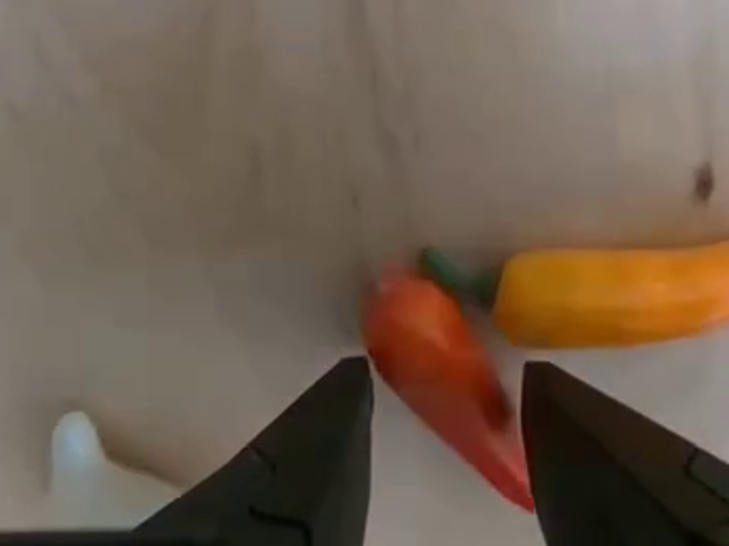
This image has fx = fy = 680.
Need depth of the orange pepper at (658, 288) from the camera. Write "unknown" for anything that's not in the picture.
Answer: 9.6 cm
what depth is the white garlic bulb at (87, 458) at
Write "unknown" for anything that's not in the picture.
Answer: 12.3 cm
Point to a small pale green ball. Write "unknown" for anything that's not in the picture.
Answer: unknown
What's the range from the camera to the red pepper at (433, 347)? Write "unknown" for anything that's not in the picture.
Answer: 10.2 cm
